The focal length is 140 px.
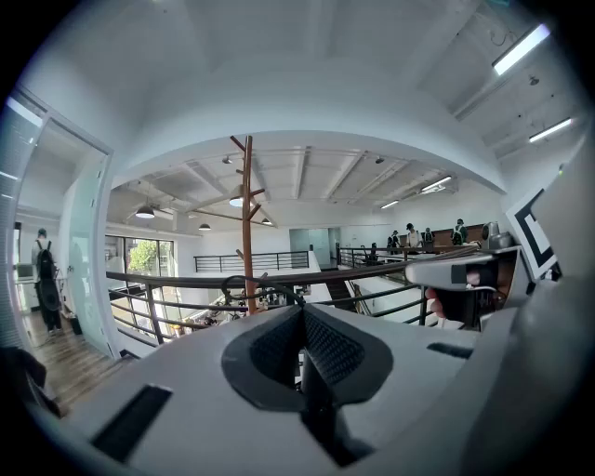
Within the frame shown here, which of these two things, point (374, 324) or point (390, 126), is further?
point (390, 126)

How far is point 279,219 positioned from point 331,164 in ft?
11.193

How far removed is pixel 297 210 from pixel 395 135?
5.520m

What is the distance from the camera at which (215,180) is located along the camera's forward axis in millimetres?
3846

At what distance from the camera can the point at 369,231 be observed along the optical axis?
6.713m

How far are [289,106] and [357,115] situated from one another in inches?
25.89

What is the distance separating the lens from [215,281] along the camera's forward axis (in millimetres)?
923

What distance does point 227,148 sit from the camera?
3.709 feet

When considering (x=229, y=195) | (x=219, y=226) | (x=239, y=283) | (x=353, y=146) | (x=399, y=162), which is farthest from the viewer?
(x=219, y=226)

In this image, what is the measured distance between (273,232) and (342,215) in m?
3.403

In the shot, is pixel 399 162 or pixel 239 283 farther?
pixel 399 162

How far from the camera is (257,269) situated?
20.699 ft

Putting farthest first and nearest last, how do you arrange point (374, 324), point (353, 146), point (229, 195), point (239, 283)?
point (353, 146) → point (239, 283) → point (229, 195) → point (374, 324)

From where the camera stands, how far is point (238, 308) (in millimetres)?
934

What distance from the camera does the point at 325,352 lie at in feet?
0.243

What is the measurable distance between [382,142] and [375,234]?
6.366 m

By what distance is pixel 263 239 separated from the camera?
6431 mm

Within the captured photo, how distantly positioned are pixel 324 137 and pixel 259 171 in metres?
3.560

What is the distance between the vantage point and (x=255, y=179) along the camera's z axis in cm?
444.1

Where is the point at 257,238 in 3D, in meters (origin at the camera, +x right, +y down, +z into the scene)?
(-1.990, 0.060, 6.390)

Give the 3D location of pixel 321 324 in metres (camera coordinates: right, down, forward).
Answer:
(0.014, 0.056, 0.081)

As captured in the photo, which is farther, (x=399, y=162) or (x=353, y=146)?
(x=399, y=162)

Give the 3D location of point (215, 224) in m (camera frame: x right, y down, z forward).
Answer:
(-3.900, -0.585, 5.916)
